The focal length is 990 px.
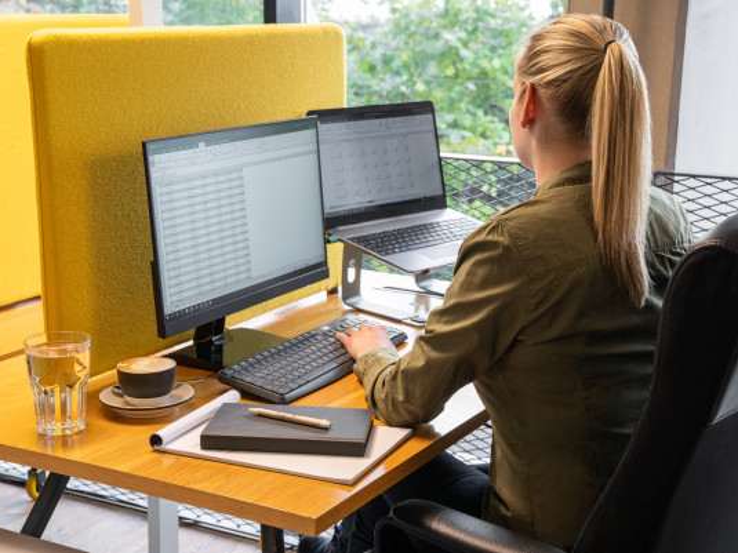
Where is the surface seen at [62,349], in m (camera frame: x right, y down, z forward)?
(-0.38, 0.09, 1.23)

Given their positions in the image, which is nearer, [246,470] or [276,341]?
[246,470]

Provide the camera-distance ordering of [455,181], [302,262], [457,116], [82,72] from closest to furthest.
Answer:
[82,72], [302,262], [455,181], [457,116]

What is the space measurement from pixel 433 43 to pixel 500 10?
428mm

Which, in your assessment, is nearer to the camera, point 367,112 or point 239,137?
point 239,137

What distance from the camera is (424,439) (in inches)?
48.6

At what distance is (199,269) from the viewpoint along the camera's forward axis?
1.42m

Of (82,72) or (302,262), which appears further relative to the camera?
(302,262)

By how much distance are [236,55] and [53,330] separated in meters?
0.57

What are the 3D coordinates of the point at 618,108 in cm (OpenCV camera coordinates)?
(30, -20, 117)

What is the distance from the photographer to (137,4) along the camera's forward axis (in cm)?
182

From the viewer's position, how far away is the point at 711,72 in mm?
2204

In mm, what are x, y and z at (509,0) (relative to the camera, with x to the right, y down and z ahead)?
(710, -1392, 4980)

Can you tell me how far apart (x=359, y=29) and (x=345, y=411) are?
4.31 m

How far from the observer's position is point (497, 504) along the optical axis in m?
1.23

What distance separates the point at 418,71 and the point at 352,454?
442 cm

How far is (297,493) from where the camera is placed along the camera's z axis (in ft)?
3.53

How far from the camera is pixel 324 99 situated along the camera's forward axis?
1.92 meters

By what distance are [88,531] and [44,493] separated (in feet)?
2.79

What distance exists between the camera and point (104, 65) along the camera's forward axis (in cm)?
139

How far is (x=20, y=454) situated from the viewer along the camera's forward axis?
3.94 ft

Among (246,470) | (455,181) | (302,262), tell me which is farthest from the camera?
(455,181)

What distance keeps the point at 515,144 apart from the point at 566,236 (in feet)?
0.70
